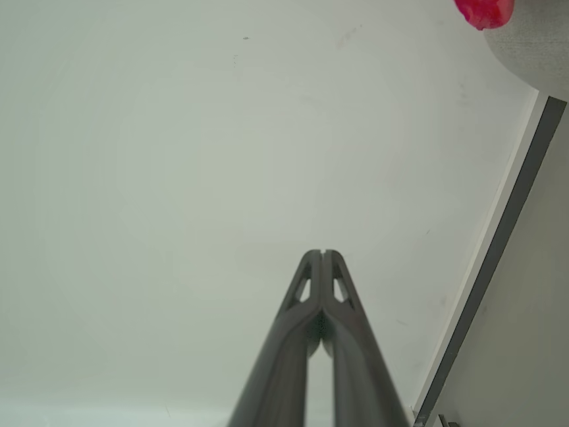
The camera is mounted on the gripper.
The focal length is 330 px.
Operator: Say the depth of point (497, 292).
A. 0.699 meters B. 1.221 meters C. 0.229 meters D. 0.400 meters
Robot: A. 0.699 meters
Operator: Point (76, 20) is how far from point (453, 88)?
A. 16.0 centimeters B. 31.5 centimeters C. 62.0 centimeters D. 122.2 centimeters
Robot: C. 62.0 centimeters
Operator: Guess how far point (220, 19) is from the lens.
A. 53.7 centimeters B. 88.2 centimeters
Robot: A. 53.7 centimeters
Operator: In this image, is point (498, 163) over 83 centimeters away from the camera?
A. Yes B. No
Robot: B. No
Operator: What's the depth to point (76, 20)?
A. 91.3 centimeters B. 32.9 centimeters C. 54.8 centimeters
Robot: C. 54.8 centimeters
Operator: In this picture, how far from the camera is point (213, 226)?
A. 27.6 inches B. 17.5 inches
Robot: A. 27.6 inches
